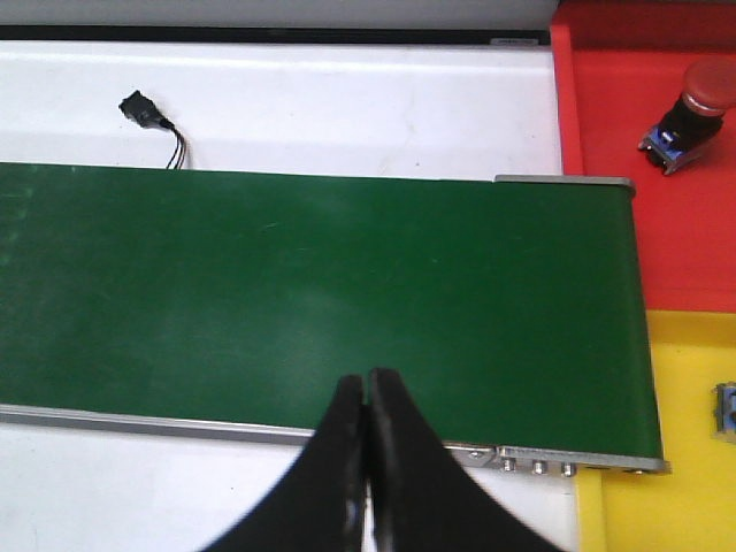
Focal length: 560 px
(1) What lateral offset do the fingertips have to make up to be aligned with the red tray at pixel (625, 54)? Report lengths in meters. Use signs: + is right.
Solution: 0.202
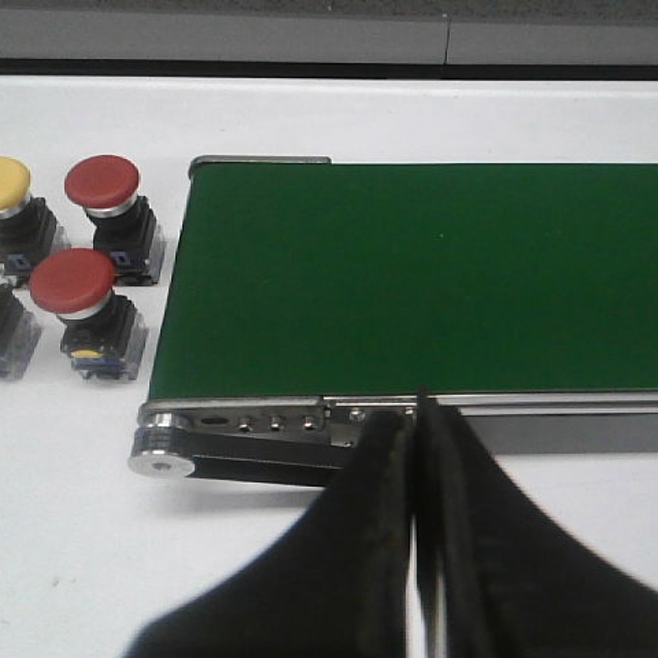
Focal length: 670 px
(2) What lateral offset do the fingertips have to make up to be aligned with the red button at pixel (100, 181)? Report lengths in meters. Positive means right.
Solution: -0.164
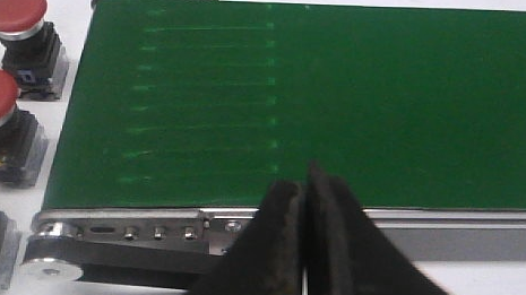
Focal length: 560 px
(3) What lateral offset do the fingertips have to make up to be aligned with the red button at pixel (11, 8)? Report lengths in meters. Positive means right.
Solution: -0.173
